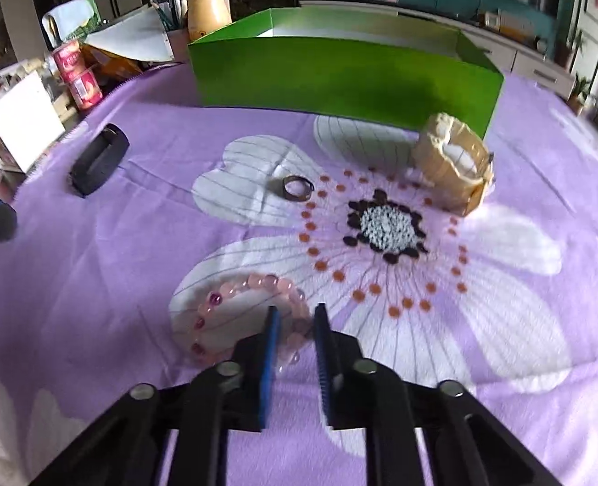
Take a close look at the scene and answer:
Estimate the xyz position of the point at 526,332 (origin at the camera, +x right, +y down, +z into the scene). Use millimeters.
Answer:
(126, 49, 113)

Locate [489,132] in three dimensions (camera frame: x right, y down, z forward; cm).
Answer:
(19.4, -11.2, 22.3)

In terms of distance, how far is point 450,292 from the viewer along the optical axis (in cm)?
13.2

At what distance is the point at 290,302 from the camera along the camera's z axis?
5.31 inches

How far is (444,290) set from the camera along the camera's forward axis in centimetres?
13.3

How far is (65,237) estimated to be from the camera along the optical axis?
0.167 metres

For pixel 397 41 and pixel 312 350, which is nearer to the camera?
pixel 312 350

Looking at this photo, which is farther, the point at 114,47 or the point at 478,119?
the point at 114,47

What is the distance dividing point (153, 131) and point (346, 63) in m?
0.193

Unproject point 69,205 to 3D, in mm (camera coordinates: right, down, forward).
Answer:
(-203, -33, 188)

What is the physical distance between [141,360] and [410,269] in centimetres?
14.8

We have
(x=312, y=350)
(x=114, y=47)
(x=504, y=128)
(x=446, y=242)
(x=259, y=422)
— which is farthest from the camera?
(x=114, y=47)

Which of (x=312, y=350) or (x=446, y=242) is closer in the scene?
(x=312, y=350)

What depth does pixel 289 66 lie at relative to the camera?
200 millimetres

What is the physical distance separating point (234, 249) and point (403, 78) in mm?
176

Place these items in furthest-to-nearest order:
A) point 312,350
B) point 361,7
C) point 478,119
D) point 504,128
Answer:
1. point 361,7
2. point 504,128
3. point 478,119
4. point 312,350

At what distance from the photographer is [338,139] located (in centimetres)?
21.1

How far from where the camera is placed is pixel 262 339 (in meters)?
0.094

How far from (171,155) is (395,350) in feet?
0.710

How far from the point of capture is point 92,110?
300 mm

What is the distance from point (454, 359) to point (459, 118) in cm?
18.4

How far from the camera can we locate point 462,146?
189mm

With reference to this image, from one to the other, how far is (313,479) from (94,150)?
30.7 cm
